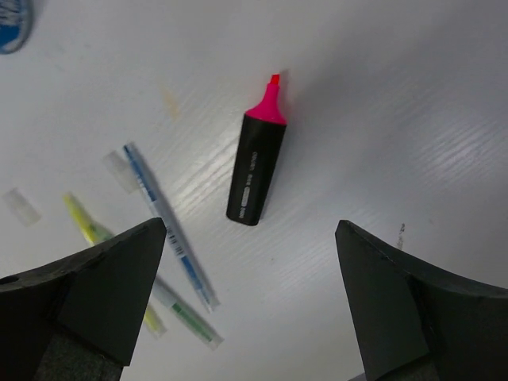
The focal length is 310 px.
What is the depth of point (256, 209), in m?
0.210
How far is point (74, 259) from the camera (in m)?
0.094
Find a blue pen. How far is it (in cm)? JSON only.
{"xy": [159, 206], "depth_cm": 23.6}
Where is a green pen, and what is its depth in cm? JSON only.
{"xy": [161, 290], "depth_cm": 26.0}
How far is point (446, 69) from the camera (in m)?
0.172
